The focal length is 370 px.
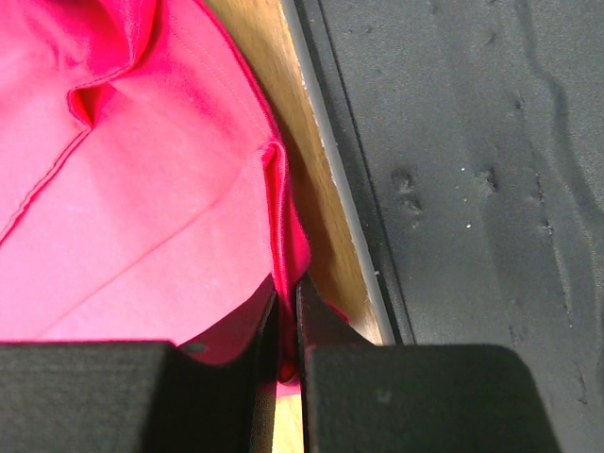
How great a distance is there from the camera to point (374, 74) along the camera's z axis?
0.473 feet

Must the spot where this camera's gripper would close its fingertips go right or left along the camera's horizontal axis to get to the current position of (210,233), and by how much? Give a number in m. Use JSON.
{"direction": "left", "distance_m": 0.043}

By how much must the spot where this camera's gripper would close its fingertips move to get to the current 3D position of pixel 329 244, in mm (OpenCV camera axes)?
(18, -12, 20)

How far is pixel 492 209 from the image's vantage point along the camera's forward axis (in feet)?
0.455

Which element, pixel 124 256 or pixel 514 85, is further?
pixel 124 256

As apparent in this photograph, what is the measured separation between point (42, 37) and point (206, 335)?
0.211 metres

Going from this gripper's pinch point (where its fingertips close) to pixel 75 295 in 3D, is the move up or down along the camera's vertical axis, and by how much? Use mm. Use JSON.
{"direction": "down", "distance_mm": 26}

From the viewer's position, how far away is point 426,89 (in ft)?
0.453

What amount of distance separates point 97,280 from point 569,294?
0.256 m

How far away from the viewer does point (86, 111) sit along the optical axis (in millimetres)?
204

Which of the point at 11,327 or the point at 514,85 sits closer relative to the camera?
the point at 514,85

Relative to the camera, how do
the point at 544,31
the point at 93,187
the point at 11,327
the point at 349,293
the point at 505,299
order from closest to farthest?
the point at 544,31
the point at 505,299
the point at 349,293
the point at 93,187
the point at 11,327

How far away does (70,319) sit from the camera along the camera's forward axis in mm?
262

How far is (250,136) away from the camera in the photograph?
16.7 centimetres

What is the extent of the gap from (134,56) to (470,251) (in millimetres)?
174

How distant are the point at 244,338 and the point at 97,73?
169mm

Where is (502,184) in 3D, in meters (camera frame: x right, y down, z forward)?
(0.073, -0.017, 0.135)

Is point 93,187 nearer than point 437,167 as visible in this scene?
No

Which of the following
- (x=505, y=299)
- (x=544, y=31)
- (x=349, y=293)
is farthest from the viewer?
(x=349, y=293)

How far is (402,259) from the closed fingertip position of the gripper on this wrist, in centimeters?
4.9

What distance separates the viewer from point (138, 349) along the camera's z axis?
3.5 centimetres

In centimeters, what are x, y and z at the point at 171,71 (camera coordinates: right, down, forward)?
(-6.3, -7.6, 17.4)

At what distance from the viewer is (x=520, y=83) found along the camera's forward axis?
4.95 inches

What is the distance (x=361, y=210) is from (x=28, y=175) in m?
0.227

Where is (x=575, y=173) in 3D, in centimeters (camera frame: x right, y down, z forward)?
(9.3, -2.0, 12.5)

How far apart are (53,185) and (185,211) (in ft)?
0.354

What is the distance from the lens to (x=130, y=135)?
200mm
